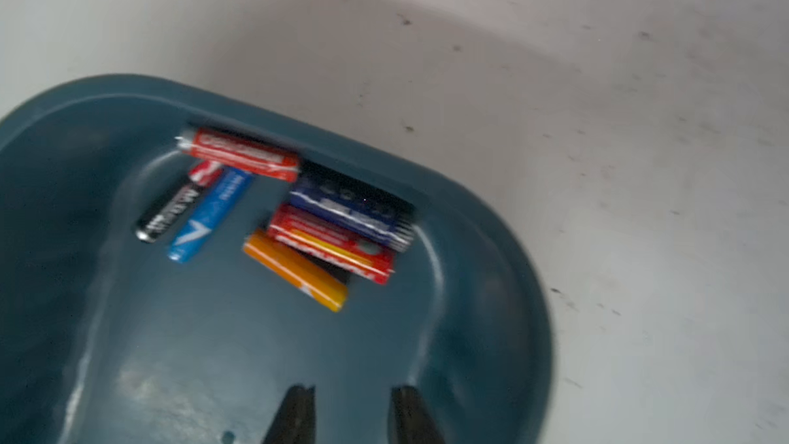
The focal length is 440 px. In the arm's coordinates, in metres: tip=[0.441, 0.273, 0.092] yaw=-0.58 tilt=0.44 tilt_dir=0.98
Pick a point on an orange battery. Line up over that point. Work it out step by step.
Orange battery: pixel (295, 276)
Spot straight below the gripper: (341, 298)
Error right in the picture ≈ -0.017 m
Error up in the picture ≈ 0.008 m
Picture right, in the arm's axes = (cos(yaw), sin(yaw)) = (cos(-0.58), sin(-0.58)) = (0.836, -0.548)
Picture up, in the arm's axes = (-sin(yaw), cos(yaw)) = (0.548, 0.836)
Move = error right × picture right + error up × picture up = -0.017 × (0.836, -0.548) + 0.008 × (0.548, 0.836) = (-0.010, 0.016) m
Goal = tip + move = (0.441, 0.273) + (-0.010, 0.016) = (0.431, 0.289) m
Length of the move = √((-0.010)² + 0.016²) = 0.019 m
Lined up to begin with (within 0.02 m)? 0.019 < 0.02, so yes
